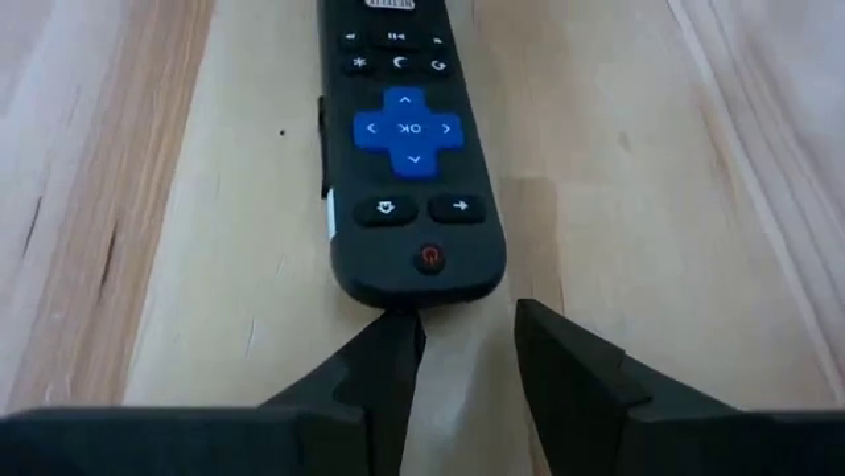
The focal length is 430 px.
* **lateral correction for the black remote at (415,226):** left
